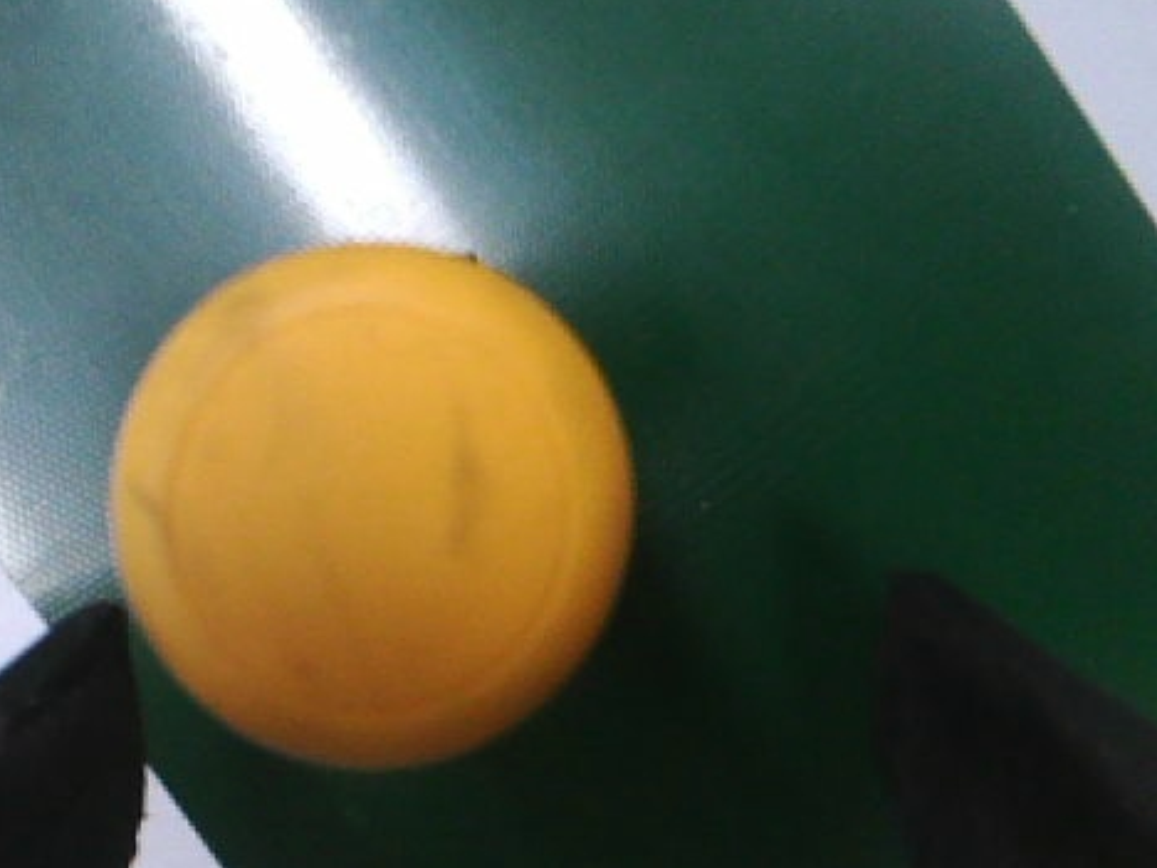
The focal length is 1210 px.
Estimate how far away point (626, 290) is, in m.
0.156
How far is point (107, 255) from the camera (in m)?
0.154
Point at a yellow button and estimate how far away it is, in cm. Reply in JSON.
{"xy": [374, 456], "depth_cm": 10.5}
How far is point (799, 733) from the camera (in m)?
0.159
